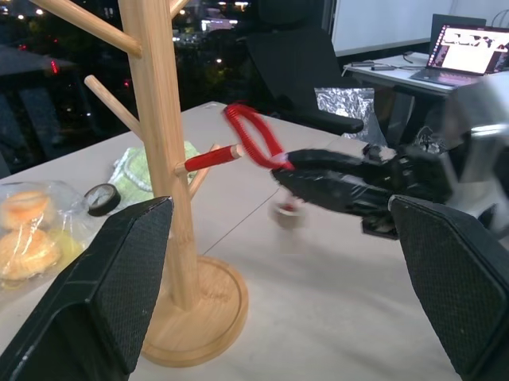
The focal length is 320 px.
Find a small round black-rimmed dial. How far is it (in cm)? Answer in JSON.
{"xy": [101, 198], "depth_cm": 48.4}
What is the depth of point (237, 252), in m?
0.409
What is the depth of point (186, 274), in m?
0.304
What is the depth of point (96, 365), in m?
0.061
